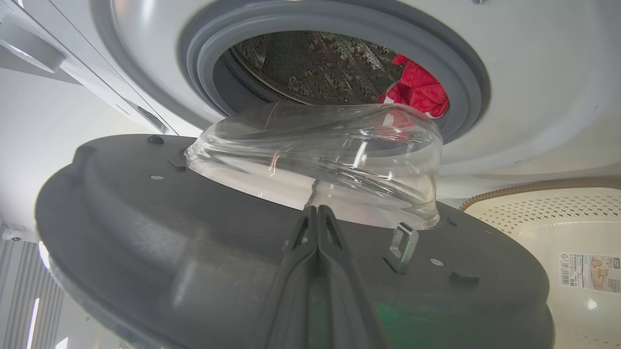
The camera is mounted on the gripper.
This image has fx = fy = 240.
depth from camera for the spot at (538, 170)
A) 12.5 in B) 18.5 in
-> A)
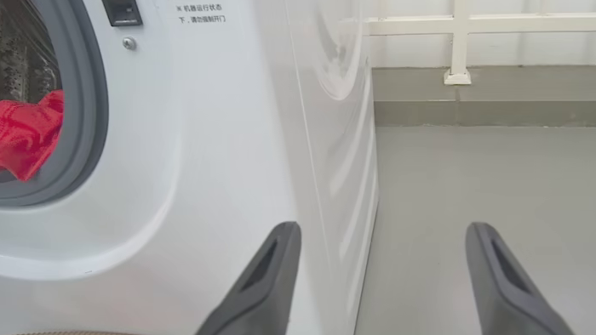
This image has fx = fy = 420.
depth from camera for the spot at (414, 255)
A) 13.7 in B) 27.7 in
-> B)
